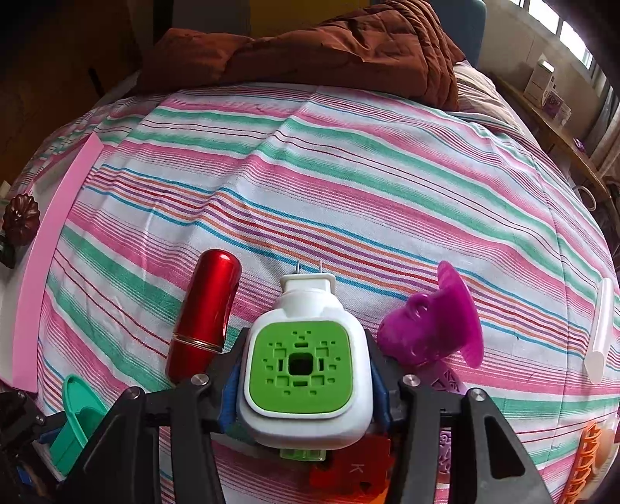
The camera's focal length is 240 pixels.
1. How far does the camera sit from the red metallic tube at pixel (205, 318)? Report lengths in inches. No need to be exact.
4 in
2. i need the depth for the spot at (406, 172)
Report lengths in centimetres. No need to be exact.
17 cm
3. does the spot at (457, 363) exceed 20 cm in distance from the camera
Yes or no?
No
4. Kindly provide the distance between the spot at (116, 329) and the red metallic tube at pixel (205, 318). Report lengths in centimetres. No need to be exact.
8 cm
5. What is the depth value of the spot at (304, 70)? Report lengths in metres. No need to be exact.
0.22 m
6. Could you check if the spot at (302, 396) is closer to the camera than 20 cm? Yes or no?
Yes
